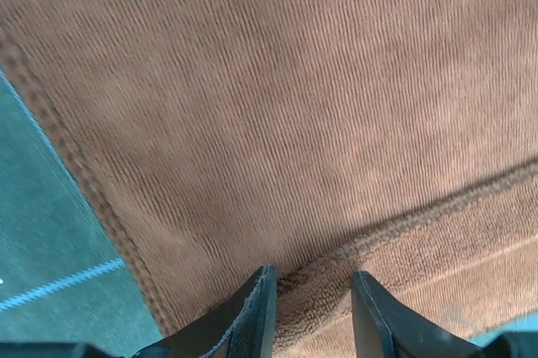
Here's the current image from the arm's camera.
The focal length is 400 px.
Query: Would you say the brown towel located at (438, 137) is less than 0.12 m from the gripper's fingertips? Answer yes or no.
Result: yes
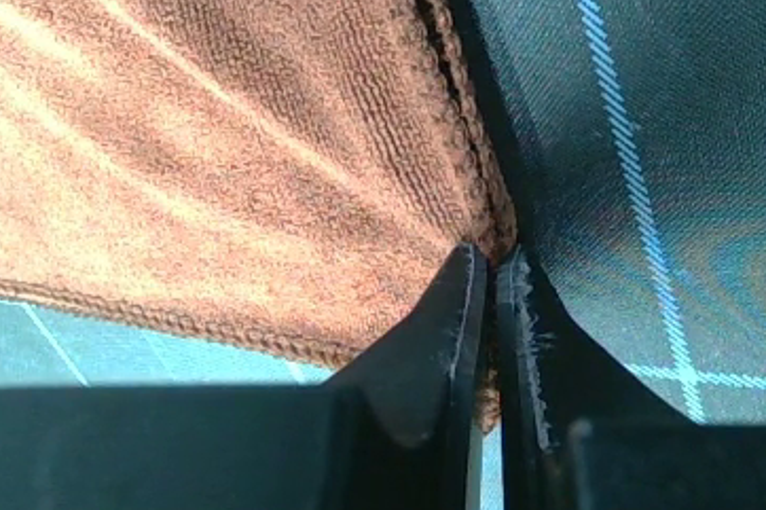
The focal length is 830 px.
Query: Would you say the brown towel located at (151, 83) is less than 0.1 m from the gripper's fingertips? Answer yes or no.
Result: yes
